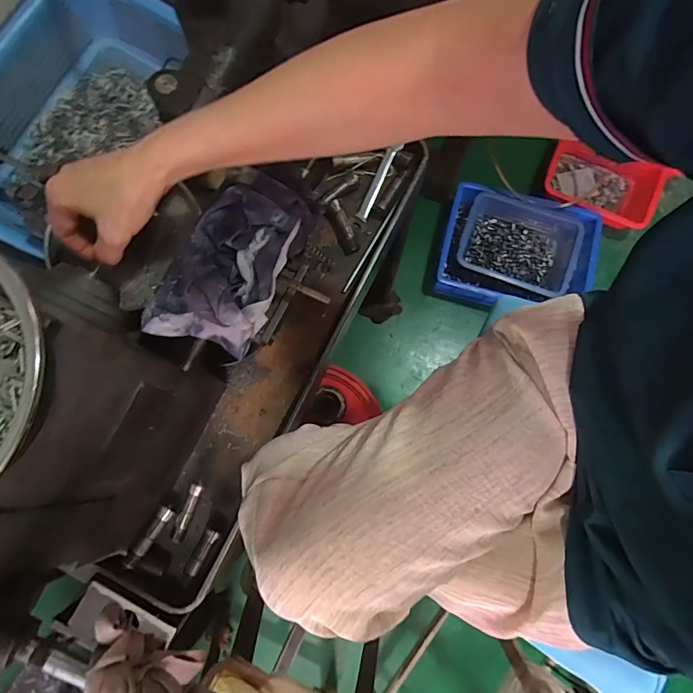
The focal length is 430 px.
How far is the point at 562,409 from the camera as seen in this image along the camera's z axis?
0.356m

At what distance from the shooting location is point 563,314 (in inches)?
15.15

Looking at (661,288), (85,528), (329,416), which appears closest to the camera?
(661,288)

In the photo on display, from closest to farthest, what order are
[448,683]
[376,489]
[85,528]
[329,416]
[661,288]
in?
[661,288] < [376,489] < [85,528] < [329,416] < [448,683]

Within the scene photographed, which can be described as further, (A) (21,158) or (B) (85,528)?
(A) (21,158)

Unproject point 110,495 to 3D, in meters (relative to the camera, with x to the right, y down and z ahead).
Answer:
(-0.231, 0.146, 0.422)

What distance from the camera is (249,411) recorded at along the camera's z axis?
56.6 centimetres

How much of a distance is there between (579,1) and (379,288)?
1029 mm

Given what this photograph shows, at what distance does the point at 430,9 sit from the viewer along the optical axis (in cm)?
24.8

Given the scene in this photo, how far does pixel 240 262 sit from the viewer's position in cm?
34.8

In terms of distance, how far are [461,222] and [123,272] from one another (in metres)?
1.096

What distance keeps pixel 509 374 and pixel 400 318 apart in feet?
2.969

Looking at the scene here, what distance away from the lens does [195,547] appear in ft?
1.729

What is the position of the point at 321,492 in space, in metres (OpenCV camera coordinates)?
(-0.020, 0.114, 0.338)

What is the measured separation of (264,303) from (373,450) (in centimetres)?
14.9

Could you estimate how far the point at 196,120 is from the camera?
0.947 feet

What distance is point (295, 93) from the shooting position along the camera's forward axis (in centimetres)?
26.7

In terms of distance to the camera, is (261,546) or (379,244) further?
(379,244)

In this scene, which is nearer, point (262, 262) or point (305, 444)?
point (262, 262)

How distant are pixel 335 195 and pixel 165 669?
55.2 centimetres

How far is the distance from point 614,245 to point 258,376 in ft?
3.796

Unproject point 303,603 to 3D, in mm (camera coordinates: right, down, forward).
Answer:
(-31, 186, 312)

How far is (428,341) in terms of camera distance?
4.125ft
